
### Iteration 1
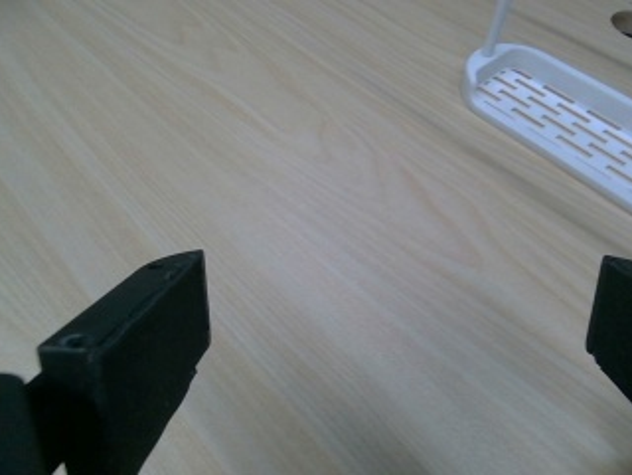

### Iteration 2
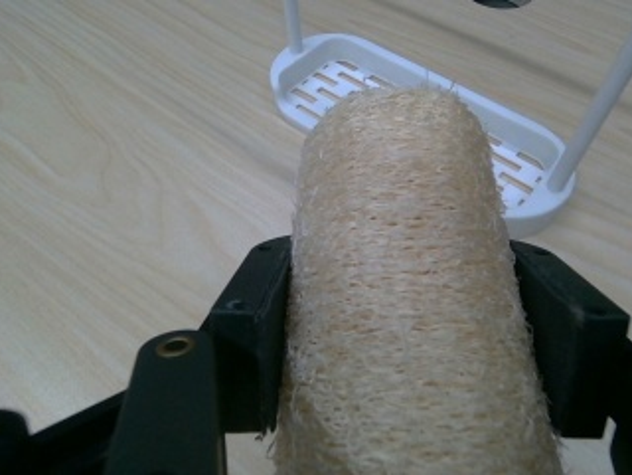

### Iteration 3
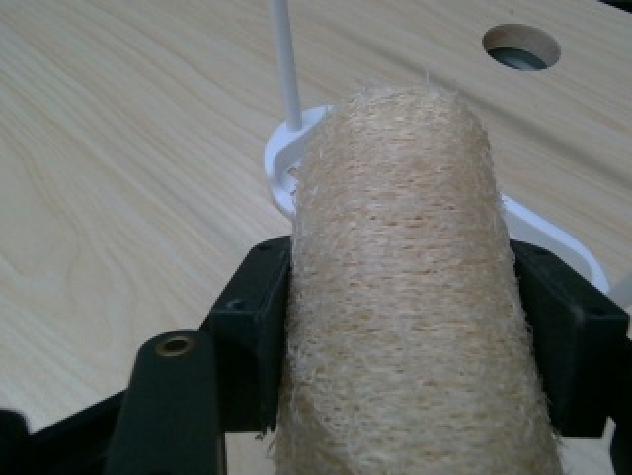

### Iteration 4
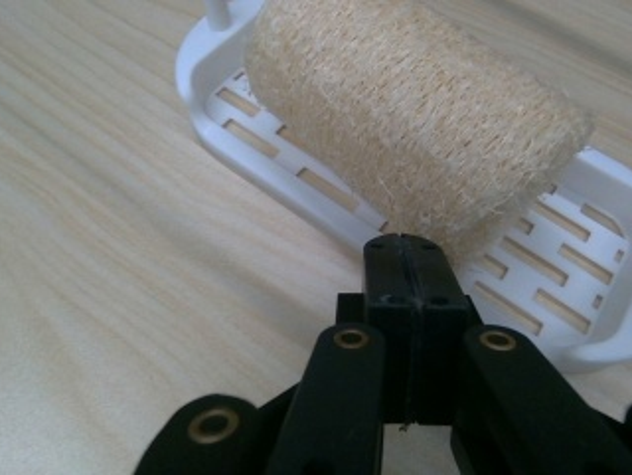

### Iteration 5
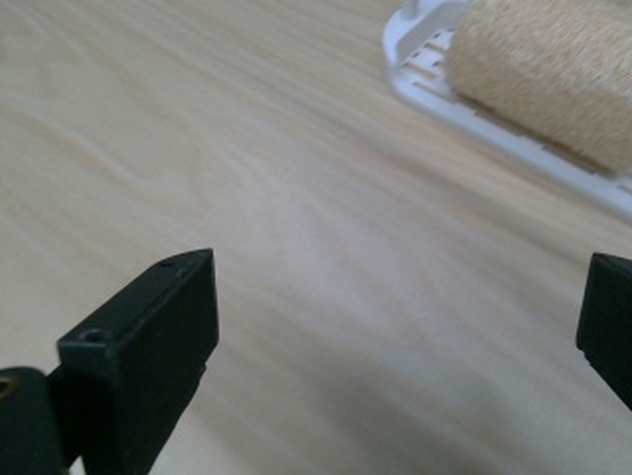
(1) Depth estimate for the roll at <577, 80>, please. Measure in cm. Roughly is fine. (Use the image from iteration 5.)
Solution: 14
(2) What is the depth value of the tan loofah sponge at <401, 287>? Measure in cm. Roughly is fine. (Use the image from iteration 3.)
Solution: 7
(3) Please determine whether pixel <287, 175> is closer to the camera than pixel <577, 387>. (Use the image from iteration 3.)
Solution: No.
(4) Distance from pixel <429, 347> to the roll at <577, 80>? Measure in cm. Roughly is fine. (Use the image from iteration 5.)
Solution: 11
